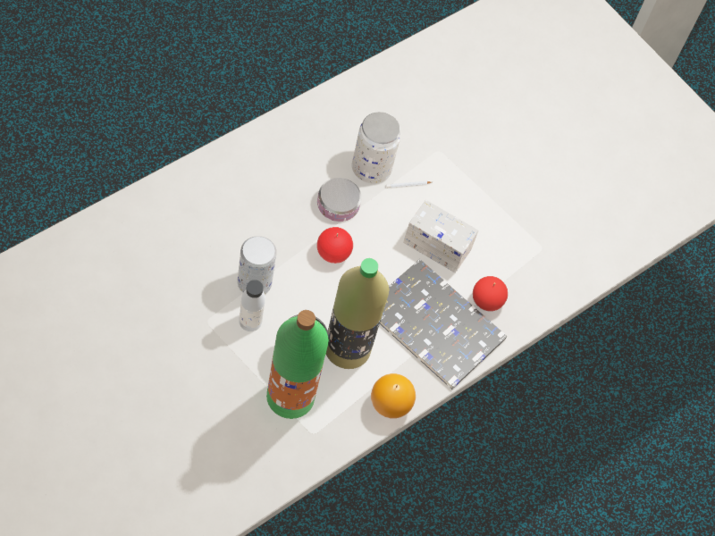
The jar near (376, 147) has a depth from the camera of 2.7m.
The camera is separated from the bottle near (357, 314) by 2.4m.
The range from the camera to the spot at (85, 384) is 2.5m.
